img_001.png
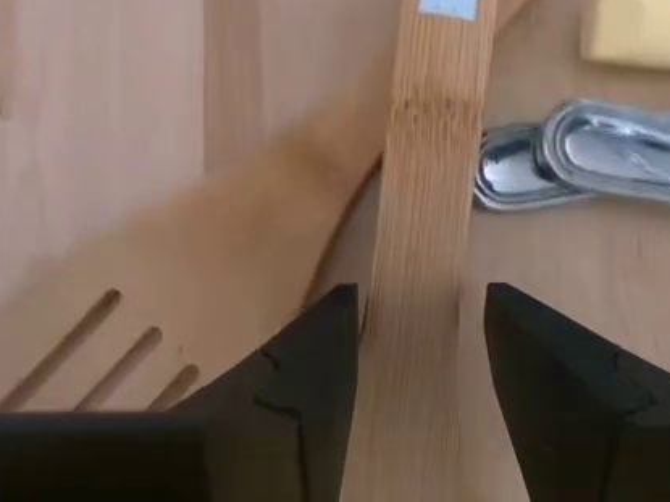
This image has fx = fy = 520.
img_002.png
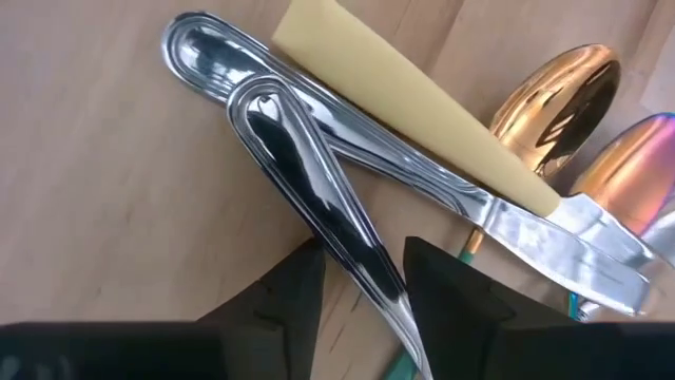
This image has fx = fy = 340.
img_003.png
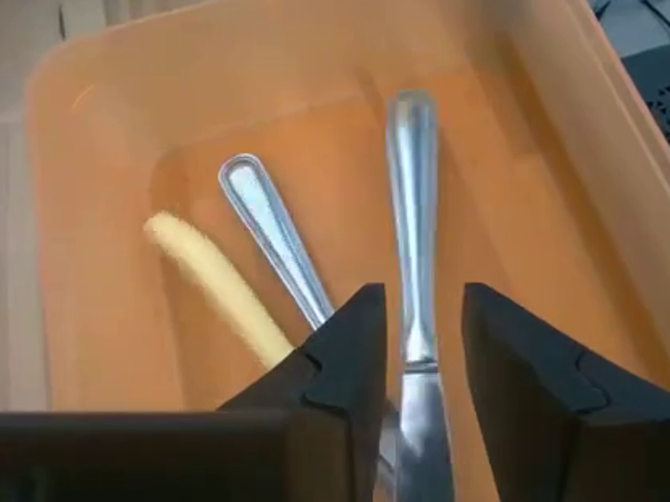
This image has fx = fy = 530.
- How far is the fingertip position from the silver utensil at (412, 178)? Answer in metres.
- Around 0.102 metres.
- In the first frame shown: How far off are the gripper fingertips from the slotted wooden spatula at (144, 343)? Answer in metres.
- Around 0.066 metres.
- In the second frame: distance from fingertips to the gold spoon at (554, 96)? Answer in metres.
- Around 0.068 metres.
